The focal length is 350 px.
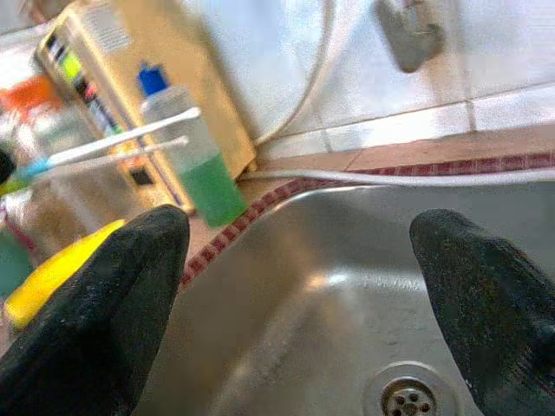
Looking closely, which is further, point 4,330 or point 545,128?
point 4,330

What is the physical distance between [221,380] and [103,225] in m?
0.284

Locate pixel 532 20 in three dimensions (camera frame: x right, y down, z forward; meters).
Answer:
(0.217, -0.155, 0.294)

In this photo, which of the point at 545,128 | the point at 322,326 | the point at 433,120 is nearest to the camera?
the point at 545,128

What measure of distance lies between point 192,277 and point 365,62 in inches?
12.18

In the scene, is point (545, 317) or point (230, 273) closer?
point (545, 317)

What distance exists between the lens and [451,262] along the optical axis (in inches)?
3.15

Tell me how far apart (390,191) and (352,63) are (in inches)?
6.29

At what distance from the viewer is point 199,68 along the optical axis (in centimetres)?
46.9

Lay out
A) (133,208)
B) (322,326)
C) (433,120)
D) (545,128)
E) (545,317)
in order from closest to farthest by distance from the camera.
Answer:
(545,317) < (545,128) < (433,120) < (322,326) < (133,208)

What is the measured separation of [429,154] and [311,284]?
224 mm

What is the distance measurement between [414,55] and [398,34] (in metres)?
0.022

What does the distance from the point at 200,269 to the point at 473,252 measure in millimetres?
340

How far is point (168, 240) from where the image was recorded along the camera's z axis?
84 mm

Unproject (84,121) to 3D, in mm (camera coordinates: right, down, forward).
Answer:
(-263, -112, 474)

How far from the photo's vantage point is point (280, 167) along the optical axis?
1.740 ft

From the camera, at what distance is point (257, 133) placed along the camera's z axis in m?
0.559

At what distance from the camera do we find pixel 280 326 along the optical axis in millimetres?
443

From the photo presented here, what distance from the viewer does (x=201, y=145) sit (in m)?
0.398

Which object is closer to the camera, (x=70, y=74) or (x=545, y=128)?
(x=545, y=128)

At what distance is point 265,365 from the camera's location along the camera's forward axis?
0.414 metres

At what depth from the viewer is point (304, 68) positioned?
1.466 ft

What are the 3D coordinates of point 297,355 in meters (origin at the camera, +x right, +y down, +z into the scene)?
(0.024, 0.182, 0.414)
